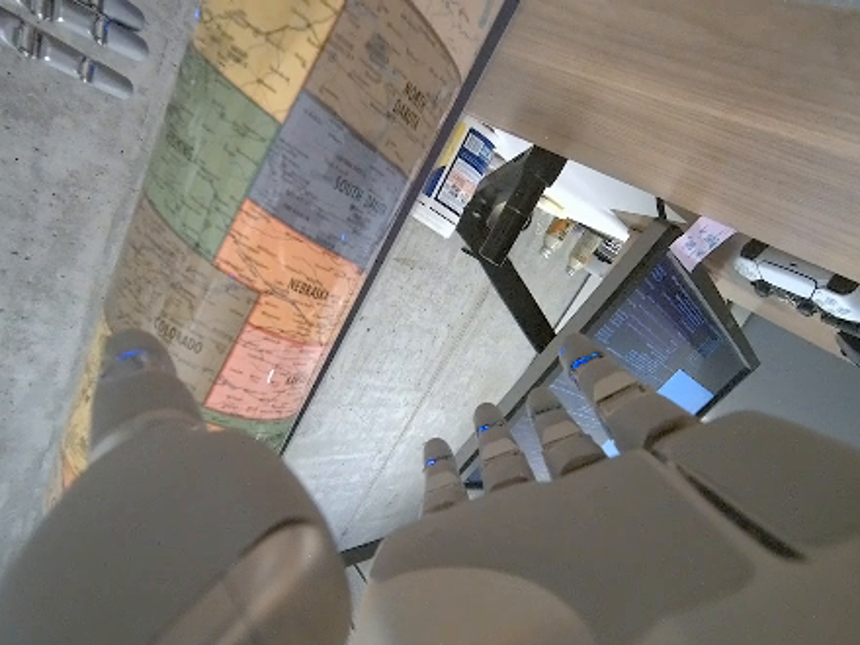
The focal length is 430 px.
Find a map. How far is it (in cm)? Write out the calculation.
Location: (217, 133)
Endpoints: (167, 221), (233, 86)
Apparent size = sqrt((233 - 167)^2 + (221 - 86)^2) = 150 px
True size ≈ 5.8 cm
Distance = focal length * true size / apparent size = 430 * 5.8 / 150 = 16.6 cm
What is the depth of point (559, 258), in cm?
161.5
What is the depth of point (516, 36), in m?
0.291
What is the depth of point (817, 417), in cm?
111.1
